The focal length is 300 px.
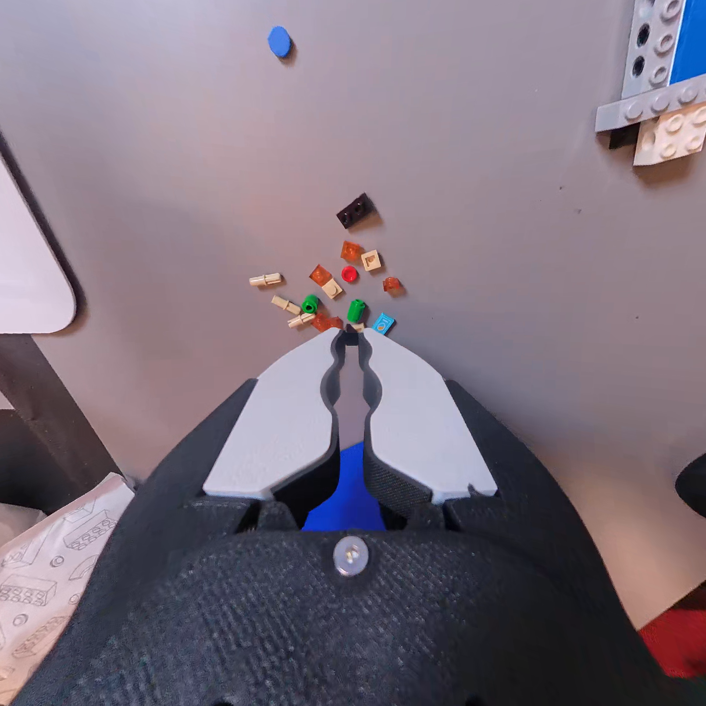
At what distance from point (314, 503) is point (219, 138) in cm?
14.7

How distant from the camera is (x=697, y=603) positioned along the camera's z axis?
49.8 centimetres

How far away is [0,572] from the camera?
19.4cm

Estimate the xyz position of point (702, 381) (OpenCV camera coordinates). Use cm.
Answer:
(21.3, 1.8, 18.0)

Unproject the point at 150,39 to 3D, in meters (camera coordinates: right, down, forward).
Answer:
(-0.076, -0.117, 0.111)

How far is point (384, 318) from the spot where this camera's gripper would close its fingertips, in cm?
2.8

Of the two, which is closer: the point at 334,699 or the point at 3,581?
the point at 334,699

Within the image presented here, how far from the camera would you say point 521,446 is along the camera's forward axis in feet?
0.244

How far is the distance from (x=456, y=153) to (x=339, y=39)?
60mm

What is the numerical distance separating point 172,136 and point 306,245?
0.069 meters

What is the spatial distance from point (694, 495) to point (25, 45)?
1.481 ft

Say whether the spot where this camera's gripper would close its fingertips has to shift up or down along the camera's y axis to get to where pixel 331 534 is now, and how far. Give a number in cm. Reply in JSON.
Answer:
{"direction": "down", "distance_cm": 4.1}

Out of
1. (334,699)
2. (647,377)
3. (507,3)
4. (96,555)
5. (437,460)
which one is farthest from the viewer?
(96,555)

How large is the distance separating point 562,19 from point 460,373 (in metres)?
0.153

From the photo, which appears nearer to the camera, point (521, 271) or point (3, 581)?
point (521, 271)

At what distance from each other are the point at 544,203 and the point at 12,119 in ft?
0.762

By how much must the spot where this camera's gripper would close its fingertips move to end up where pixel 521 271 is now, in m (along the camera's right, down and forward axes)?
(0.086, -0.033, 0.006)

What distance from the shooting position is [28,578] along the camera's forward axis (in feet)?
0.660

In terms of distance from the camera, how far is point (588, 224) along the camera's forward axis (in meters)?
0.138

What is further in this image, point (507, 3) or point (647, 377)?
point (647, 377)

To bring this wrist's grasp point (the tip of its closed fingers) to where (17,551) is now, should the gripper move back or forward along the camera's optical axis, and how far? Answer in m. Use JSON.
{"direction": "forward", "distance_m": 0.055}

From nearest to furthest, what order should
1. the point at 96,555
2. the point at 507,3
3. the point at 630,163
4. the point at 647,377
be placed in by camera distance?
the point at 507,3, the point at 630,163, the point at 647,377, the point at 96,555

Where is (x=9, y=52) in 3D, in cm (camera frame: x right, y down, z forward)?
(-13.2, -11.6, 11.4)

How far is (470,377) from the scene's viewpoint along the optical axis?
186 mm

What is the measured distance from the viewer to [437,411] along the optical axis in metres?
0.084

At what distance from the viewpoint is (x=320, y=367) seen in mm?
101

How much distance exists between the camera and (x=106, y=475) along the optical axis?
25.0 cm
